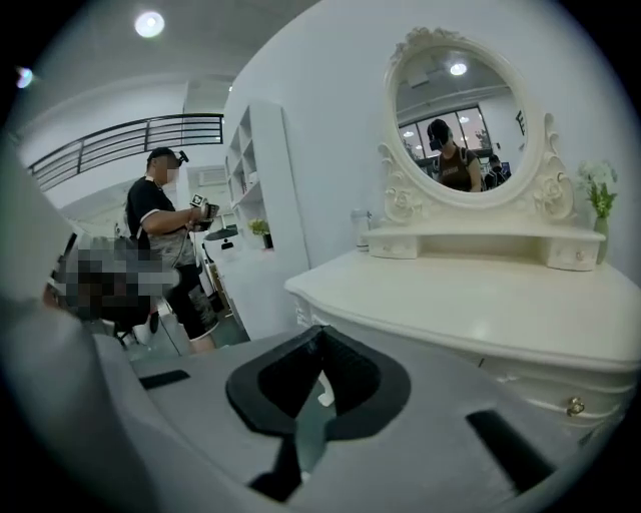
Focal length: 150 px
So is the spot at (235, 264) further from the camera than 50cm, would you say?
Yes
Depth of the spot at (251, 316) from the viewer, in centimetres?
84.2cm
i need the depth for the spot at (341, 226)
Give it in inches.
32.0in
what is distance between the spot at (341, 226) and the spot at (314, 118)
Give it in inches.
26.0in
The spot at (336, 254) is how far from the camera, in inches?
35.7in
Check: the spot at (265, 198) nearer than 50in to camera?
Yes
